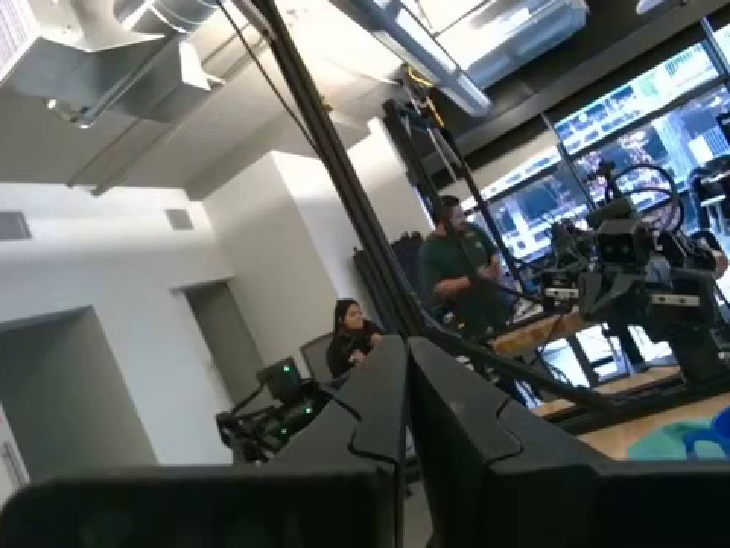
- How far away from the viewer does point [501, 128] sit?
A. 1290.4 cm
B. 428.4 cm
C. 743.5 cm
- B. 428.4 cm
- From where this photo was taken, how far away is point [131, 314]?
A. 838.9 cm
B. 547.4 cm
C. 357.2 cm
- C. 357.2 cm
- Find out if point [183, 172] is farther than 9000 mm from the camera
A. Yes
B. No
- B. No
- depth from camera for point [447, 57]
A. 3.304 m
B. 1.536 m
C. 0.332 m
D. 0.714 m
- A. 3.304 m
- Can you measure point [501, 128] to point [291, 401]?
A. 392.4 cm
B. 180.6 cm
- A. 392.4 cm
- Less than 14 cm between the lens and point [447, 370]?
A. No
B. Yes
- B. Yes
